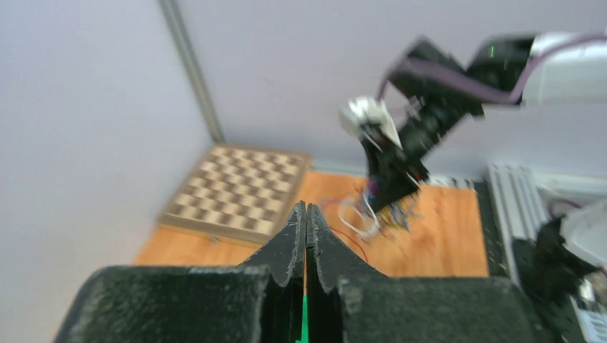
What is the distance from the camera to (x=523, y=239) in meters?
0.60

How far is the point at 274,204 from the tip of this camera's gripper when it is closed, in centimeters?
55.6

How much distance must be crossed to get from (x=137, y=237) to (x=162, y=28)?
0.46 metres

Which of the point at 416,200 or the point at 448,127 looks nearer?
the point at 448,127

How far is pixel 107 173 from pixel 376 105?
1.663 ft

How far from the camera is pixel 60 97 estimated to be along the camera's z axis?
48.1 centimetres

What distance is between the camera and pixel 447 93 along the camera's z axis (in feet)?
1.22

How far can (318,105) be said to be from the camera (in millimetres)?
756

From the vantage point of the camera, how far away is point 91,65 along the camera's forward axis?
0.52 m

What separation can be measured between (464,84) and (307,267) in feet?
1.15

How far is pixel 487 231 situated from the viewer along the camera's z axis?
0.64 metres

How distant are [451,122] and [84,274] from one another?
0.66m

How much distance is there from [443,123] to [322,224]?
0.34 metres

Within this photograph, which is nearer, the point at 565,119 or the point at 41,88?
the point at 41,88

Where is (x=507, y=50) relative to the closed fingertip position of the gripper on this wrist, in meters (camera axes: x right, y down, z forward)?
(0.217, -0.152, 0.182)

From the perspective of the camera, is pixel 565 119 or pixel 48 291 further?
pixel 565 119

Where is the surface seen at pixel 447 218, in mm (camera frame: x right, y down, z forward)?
(295, 94, 658)

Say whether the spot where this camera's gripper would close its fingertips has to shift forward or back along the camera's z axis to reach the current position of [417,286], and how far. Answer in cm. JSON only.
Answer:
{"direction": "back", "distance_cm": 11.6}

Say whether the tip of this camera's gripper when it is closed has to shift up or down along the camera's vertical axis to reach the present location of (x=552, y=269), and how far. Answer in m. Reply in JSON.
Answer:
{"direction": "down", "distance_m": 0.123}

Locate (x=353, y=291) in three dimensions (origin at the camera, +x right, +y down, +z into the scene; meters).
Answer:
(0.005, 0.013, 0.034)

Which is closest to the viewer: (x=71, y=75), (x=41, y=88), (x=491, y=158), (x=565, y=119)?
(x=41, y=88)

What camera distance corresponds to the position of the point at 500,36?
0.56 meters

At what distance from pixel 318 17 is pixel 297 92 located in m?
0.18

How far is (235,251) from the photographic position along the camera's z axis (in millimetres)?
649

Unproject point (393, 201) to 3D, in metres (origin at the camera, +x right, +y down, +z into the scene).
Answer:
(0.126, 0.041, 0.464)

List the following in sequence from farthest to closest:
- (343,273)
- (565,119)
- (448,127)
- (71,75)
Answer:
(565,119) → (71,75) → (448,127) → (343,273)

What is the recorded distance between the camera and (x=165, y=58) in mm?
685
